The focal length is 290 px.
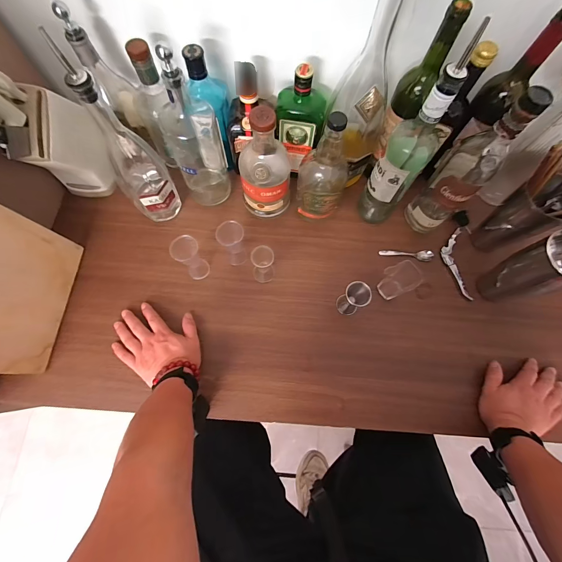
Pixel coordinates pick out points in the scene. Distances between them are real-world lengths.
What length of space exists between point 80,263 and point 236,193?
0.338 m

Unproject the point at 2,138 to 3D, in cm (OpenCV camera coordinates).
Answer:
(-38.2, -19.6, 39.4)

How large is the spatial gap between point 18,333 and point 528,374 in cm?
85.6

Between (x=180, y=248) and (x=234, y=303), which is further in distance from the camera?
(x=234, y=303)

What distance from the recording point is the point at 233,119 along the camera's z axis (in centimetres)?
52.8

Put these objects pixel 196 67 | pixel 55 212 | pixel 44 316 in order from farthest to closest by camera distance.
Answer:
pixel 55 212 > pixel 44 316 > pixel 196 67

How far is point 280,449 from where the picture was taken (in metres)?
1.158

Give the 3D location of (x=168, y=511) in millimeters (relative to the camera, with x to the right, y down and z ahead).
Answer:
(-87, 178, 228)

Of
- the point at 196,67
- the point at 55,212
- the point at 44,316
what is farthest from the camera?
the point at 55,212

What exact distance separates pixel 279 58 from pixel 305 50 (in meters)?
0.047

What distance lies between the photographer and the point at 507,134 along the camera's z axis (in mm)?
378

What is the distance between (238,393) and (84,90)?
19.22 inches

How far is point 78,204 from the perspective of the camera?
603 millimetres

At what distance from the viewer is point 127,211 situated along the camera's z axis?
1.984 feet

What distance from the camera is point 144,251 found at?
589 mm

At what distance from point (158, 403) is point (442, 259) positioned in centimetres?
57.0

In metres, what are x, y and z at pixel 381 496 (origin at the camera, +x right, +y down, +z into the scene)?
(0.171, 0.365, 0.494)

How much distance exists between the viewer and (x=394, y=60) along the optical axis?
46.8 cm

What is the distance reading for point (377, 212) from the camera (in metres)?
0.611

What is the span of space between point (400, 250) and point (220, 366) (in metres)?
0.433

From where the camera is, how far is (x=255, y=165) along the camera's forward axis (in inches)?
19.27

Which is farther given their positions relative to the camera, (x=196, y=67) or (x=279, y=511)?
(x=279, y=511)

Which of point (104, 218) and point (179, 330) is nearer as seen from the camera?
point (179, 330)
